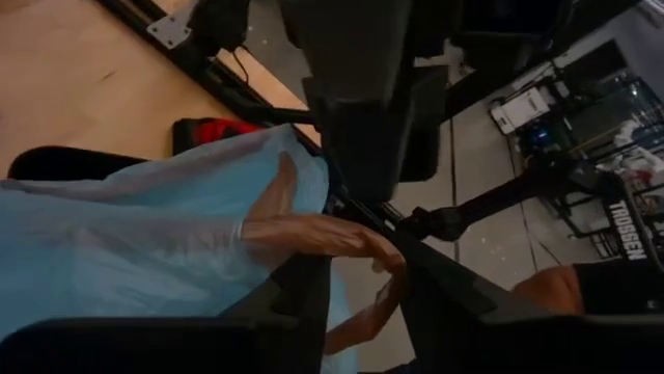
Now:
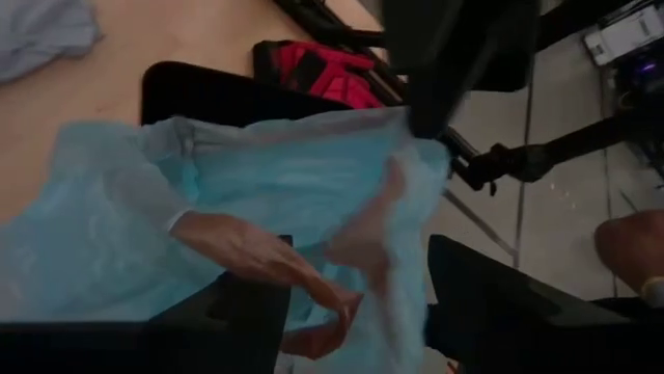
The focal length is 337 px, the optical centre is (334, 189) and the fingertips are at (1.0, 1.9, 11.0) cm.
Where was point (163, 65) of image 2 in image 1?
[42, 150]
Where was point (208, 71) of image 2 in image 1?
[95, 154]
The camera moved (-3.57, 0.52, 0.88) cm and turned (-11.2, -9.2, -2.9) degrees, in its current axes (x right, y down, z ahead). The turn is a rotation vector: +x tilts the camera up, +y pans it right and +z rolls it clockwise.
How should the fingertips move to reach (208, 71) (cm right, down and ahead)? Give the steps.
In image 1: (95, 154)
Lens distortion: small
Corrected for the turn = (95, 154) rotated by (11.2, 9.2, 2.9) degrees = (164, 81)
Parallax in x = 164 - 208 = -44 px
Pixels from centre = 164 - 334 = -170 px
Depth = (focal length * move right - pixels from centre * move ahead) / parallax = (337 * (-3.57) - (-170) * 0.88) / (-44) = (-1203.09 - (-149.6)) / (-44) = -1053.49 / (-44) = 23.9 cm
Right of the camera = (x - centre x) * depth / focal length = (208 - 334) * 23.9 / 337 = -8.9 cm
Down from the camera = (y - centre y) * depth / focal length = (71 - 189) * 23.9 / 337 = -8.4 cm
Offset = (right, down, depth) - fingertips = (-8.9, -8.4, 23.9) - (1.0, 1.9, 11.0) = (-9.9, -10.3, 12.9) cm
If I closed now, would that point be between the fingertips? no
